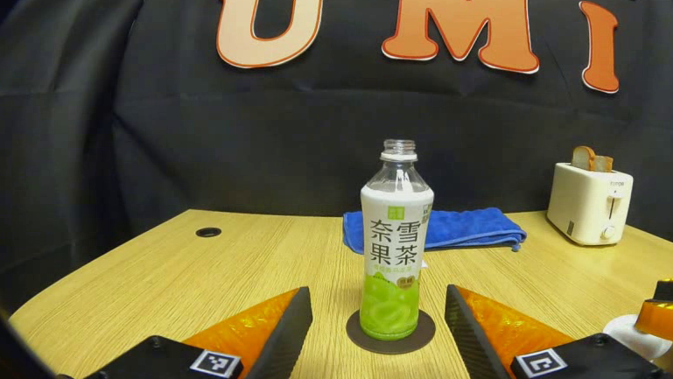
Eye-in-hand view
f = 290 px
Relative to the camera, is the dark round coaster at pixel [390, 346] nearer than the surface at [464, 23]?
yes
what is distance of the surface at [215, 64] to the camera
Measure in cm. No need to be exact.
about 40 centimeters
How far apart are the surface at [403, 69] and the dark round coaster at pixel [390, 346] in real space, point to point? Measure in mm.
about 385 millimeters
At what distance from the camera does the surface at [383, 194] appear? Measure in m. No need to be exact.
about 0.14 meters
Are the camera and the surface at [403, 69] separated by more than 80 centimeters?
no
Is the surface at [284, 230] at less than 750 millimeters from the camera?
yes
